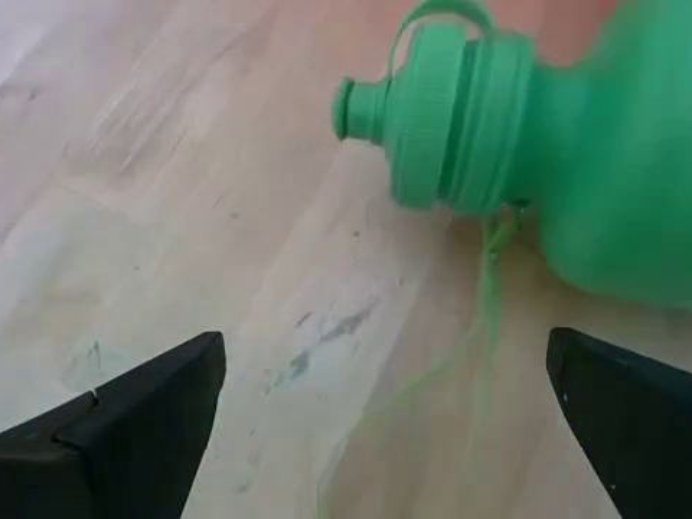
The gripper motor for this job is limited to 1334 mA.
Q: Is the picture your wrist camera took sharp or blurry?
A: Somewhat blurry.
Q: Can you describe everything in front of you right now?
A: A green bottle with a spout and a loop on its lid lies on its side at the upper right, with a thin green strand hanging near its neck. It rests on a pale, worn wood-like surface with dark smudges. Two black gripper fingers reach in from the lower left and right.
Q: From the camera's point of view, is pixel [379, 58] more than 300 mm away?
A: No.
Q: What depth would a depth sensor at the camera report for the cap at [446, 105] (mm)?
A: 108 mm.
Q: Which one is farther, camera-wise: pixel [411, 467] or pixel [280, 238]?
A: Pixel [280, 238].
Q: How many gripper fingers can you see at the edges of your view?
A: I can see two gripper fingers.
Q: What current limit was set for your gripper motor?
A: The gripper motor is limited to 1334 mA.
